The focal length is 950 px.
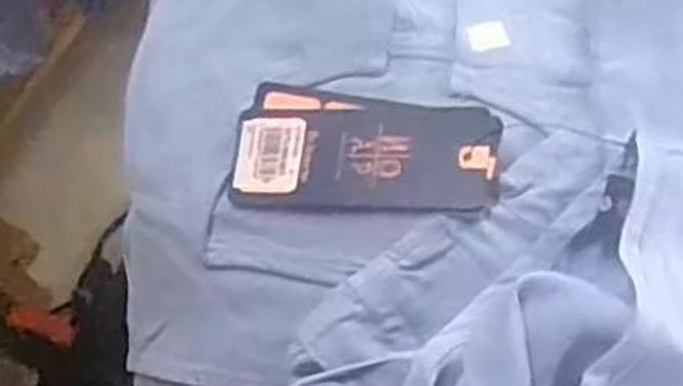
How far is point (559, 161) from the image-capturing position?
0.401 m

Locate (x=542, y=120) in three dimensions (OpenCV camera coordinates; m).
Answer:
(0.087, -0.031, 0.411)

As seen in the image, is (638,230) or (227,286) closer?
(638,230)

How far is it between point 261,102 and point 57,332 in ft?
1.788

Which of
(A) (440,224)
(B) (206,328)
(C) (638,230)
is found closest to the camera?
(C) (638,230)

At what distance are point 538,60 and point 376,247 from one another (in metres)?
0.108

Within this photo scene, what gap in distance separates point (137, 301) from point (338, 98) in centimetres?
14.5

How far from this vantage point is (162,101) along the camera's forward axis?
471 millimetres

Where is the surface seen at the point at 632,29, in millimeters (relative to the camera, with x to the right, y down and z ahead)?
(127, -71, 417)

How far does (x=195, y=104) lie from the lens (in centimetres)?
45.6

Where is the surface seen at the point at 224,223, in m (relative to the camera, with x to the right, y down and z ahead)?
(-0.053, 0.014, 0.436)

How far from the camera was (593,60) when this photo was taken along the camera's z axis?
1.365 ft

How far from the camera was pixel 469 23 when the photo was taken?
420 mm

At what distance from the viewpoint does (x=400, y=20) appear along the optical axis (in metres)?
0.425

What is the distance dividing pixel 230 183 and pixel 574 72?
0.528 feet

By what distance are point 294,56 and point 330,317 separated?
12.7 cm

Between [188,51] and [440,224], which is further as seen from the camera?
[188,51]

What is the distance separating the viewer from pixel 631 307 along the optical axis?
1.066 feet

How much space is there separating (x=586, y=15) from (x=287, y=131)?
0.463 ft

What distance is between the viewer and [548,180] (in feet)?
1.305

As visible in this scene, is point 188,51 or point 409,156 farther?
point 188,51

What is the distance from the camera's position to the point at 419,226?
1.299ft

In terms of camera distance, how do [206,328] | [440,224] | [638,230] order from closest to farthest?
[638,230]
[440,224]
[206,328]
